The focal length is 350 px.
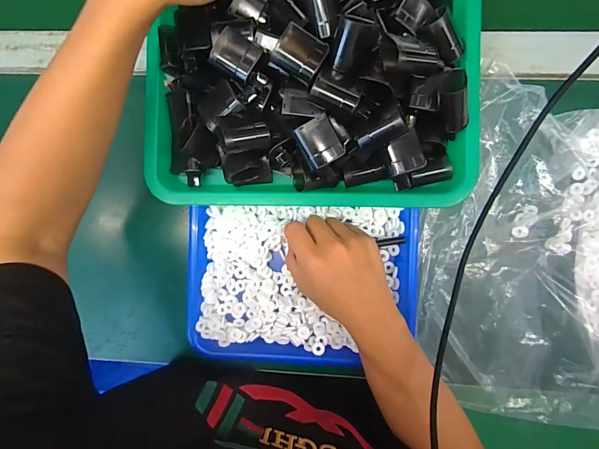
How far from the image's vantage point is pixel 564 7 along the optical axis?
418 mm

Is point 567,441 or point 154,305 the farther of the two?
point 567,441

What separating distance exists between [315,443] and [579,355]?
0.930 ft

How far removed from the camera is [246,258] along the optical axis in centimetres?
40.4

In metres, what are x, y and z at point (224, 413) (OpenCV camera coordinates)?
(-0.070, 0.175, 0.321)

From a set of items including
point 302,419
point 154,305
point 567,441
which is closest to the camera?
point 302,419

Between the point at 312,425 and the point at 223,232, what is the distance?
0.225 meters

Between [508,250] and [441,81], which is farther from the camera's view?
[508,250]

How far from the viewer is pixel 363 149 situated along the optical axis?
1.021ft

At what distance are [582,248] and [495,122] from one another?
6.59 inches

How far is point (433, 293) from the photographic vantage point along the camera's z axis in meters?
0.386

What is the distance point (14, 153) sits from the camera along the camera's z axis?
0.264 metres

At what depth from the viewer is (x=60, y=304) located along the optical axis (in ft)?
0.877

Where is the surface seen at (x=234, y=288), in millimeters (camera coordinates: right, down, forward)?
(-76, 75, 404)

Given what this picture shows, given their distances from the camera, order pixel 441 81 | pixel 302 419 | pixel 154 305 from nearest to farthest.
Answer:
pixel 441 81 → pixel 302 419 → pixel 154 305

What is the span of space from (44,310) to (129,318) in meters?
0.183

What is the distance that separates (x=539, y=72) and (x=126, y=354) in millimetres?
570

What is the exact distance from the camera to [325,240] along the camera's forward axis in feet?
1.076

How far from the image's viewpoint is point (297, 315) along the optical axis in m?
0.395

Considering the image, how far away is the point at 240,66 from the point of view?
31.5 cm

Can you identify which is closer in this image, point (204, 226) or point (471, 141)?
point (471, 141)

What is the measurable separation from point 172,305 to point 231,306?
0.094 metres

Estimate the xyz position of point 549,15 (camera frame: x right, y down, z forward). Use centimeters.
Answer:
(30.6, -25.6, 42.6)
